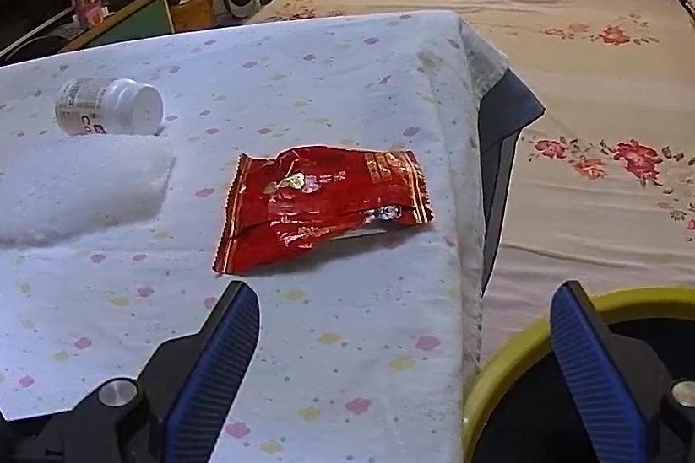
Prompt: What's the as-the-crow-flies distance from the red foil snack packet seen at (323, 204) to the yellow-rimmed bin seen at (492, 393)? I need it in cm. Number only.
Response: 12.5

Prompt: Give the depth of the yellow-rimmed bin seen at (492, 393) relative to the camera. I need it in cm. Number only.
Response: 23.0

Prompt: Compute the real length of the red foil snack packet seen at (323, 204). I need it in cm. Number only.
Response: 10.7

